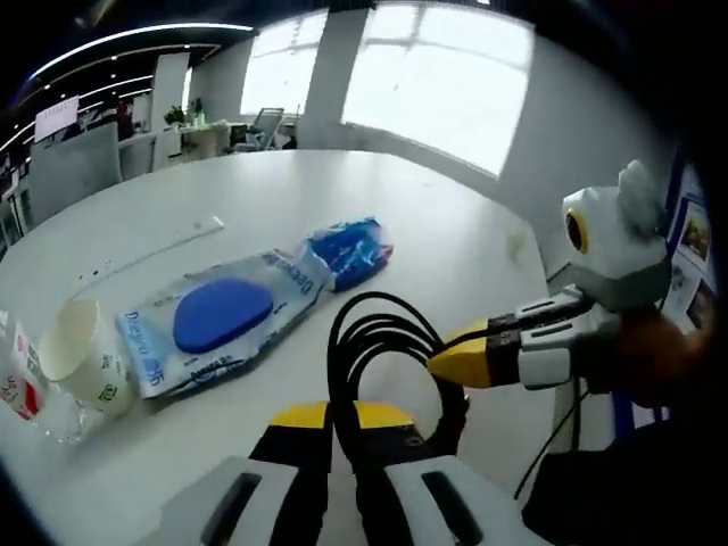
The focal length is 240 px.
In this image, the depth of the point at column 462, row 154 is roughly 165.1 centimetres.
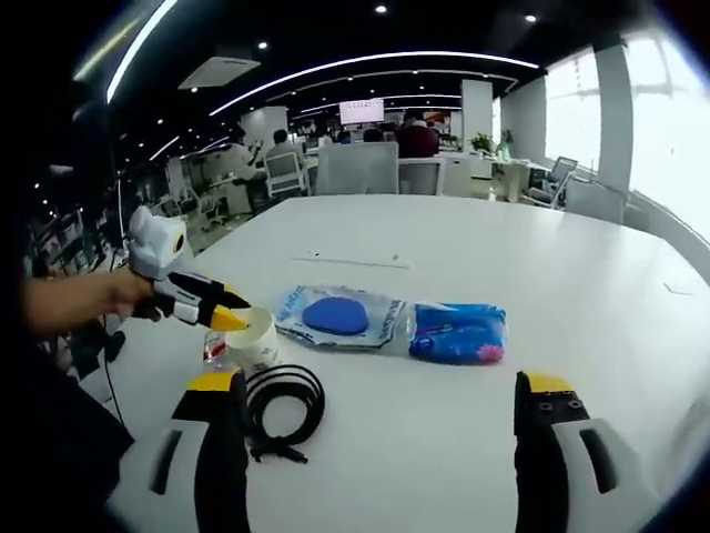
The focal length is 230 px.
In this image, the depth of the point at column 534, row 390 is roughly 7.0 centimetres.
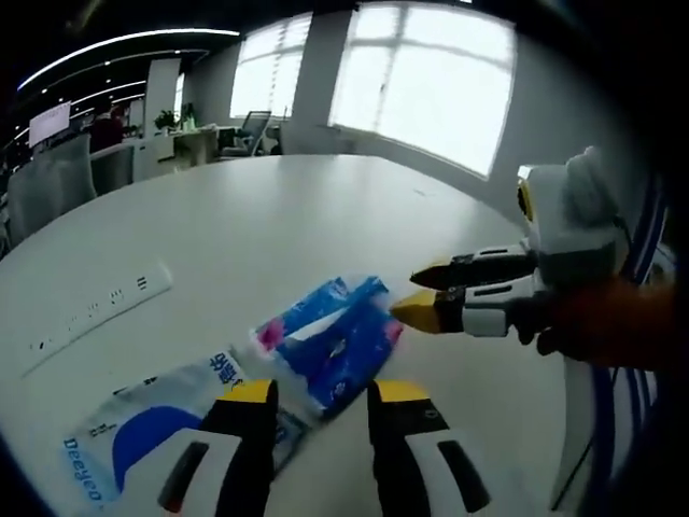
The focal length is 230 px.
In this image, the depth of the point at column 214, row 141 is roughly 247.4 centimetres.
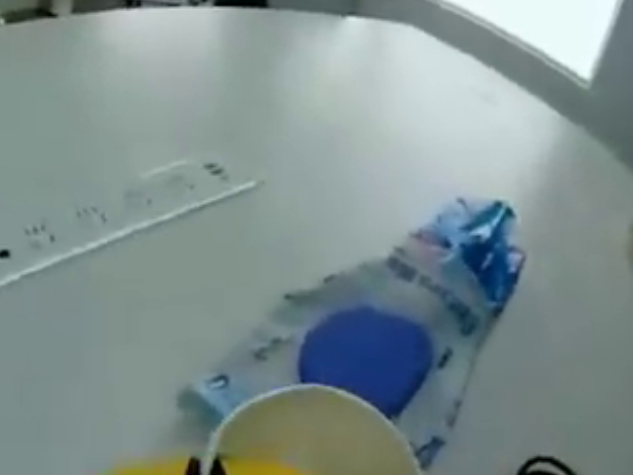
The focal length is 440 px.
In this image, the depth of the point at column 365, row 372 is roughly 24.1 centimetres.
